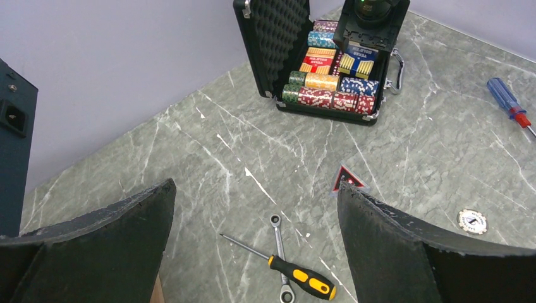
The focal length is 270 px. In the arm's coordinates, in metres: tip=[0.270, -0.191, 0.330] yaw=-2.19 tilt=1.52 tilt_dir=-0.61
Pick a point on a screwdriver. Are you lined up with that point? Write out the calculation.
Screwdriver: at (310, 280)
Going straight down, the gripper lands at: (296, 290)
Error right in the image ≈ 0.021 m
Error up in the image ≈ 0.006 m
Image right, in the arm's axes = (cos(yaw), sin(yaw)) = (cos(-2.19), sin(-2.19)) = (-0.580, -0.814)
Image up, in the arm's axes = (-sin(yaw), cos(yaw)) = (0.814, -0.580)
Move = error right · image right + error up · image up = 0.021 · (-0.580, -0.814) + 0.006 · (0.814, -0.580) = (-0.007, -0.021) m
Target = tip + move = (0.270, -0.191) + (-0.007, -0.021) = (0.263, -0.212) m
Distance to move = √((-0.007)² + (-0.021)²) = 0.022 m
Lined up (within 0.02 m)? 0.022 ≥ 0.02, so no
